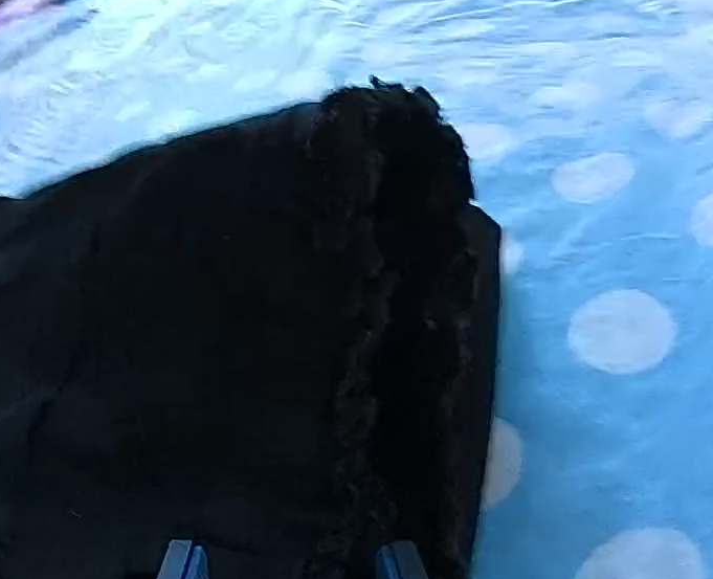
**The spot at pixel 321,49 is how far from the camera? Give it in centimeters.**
38.3cm

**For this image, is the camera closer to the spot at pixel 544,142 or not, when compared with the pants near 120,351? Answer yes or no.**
No

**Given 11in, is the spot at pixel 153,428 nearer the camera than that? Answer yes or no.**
Yes

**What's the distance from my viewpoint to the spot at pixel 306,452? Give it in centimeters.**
13.0cm

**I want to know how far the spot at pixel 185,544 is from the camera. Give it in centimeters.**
10.2cm

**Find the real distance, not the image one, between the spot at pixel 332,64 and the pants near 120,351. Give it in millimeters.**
256mm

